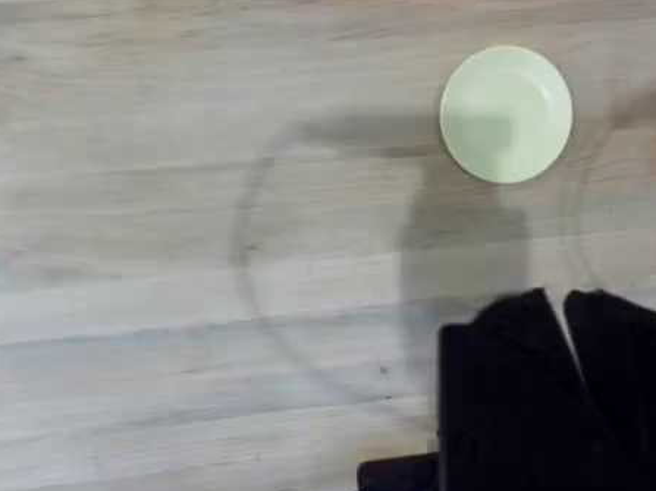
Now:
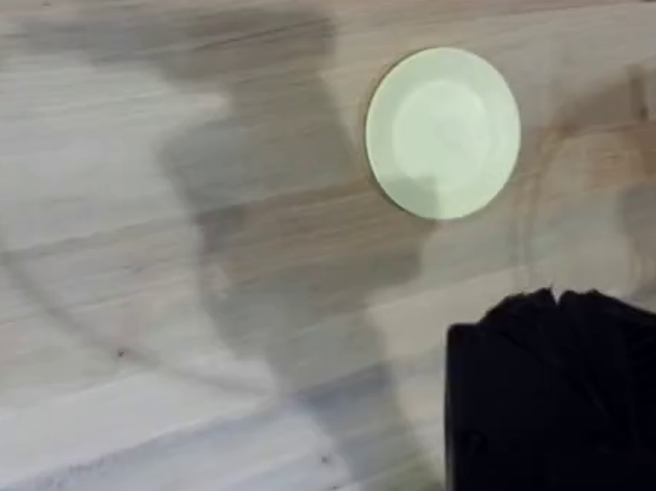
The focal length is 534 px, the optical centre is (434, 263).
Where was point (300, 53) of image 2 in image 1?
[399, 47]
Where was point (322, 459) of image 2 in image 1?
[380, 369]
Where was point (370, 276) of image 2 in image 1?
[434, 222]
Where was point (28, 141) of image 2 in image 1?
[221, 94]
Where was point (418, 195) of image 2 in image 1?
[479, 161]
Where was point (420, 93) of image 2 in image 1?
[488, 80]
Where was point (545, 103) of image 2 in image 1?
[600, 96]
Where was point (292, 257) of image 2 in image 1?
[376, 197]
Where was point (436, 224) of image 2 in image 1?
[494, 187]
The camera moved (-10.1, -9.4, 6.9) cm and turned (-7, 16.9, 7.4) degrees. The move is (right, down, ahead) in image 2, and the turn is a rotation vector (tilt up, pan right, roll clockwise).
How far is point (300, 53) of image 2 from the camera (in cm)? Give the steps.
Match in image 1: (399, 47)
Lens distortion: small
Without the rotation = (399, 47) rotated by (7, -16.9, -7.4) degrees = (188, -36)
Disparity in x = 188 - 300 = -112 px
Pixels from centre = 188 - 434 = -246 px
Depth = (focal length * move right - pixels from centre * move ahead) / disparity = (534 * (-10.1) - (-246) * 6.9) / (-112) = (-5393.4 - (-1697.4)) / (-112) = -3696 / (-112) = 33.0 cm
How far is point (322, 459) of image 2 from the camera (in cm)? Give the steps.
Match in image 1: (380, 369)
Lens distortion: small
Without the rotation = (380, 369) rotated by (7, -16.9, -7.4) degrees = (225, 324)
Disparity in y = 324 - 459 = -135 px
Pixels from centre = 324 - 263 = 61 px
Depth = (focal length * move down - pixels from centre * move ahead) / disparity = (534 * (-9.4) - 61 * 6.9) / (-135) = (-5019.6 - 420.9) / (-135) = -5440.5 / (-135) = 40.3 cm
